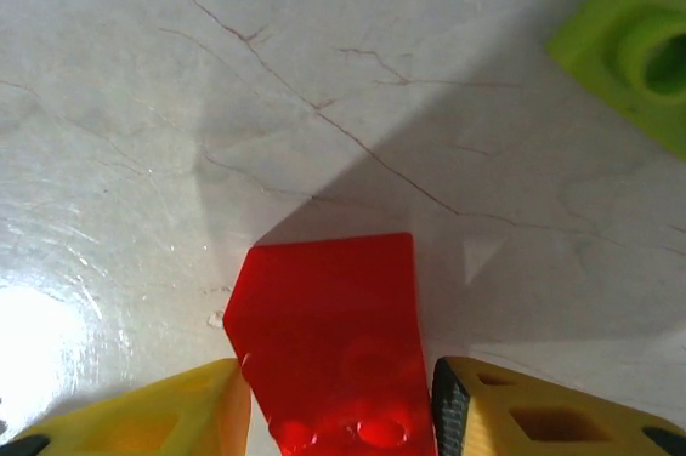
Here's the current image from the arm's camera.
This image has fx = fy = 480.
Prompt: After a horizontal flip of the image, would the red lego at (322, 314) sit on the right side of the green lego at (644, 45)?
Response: yes

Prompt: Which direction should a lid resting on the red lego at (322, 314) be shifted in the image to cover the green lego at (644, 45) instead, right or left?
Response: right

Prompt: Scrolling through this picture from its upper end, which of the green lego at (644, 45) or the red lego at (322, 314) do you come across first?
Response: the green lego

